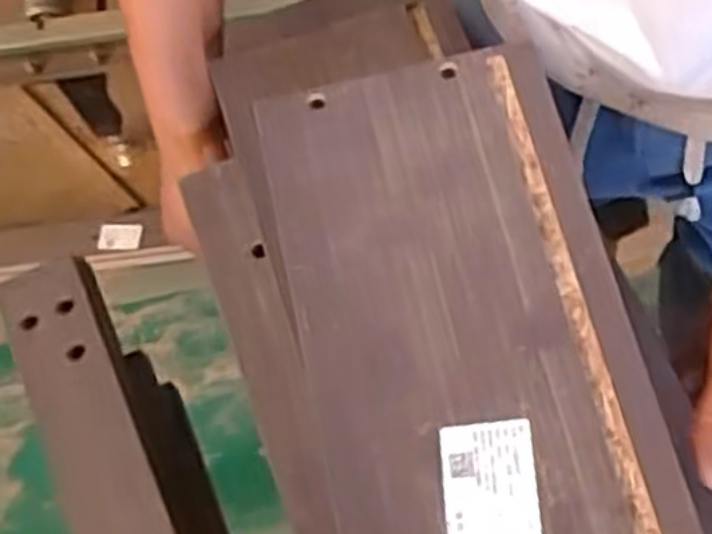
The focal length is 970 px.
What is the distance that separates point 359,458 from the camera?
43.0 cm

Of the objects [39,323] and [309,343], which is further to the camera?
[39,323]

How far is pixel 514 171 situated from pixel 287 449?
186mm

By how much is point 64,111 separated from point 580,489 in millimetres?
1426

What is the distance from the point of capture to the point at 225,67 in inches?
23.16

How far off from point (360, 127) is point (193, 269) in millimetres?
1085

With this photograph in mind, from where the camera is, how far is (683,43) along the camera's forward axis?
16.02 inches

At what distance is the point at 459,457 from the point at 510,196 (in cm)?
13.3

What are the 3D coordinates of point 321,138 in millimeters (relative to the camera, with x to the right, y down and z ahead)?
(-14, -65, 508)

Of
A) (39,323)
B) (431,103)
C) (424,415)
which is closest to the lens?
(424,415)

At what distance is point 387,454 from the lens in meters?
0.43

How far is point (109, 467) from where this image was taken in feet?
1.88

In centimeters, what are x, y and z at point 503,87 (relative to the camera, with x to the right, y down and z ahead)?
(7.9, -9.3, 50.1)

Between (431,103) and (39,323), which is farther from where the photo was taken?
(39,323)

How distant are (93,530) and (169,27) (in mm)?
294

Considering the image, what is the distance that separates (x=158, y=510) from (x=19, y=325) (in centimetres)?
14.8

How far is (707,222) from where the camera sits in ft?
2.22

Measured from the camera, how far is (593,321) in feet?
1.43

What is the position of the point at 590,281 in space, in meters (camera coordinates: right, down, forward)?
(0.112, 0.007, 0.444)

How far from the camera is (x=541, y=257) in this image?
45.7 cm

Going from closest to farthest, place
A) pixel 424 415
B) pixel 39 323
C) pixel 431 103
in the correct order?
pixel 424 415
pixel 431 103
pixel 39 323

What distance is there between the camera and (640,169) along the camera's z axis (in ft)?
2.25
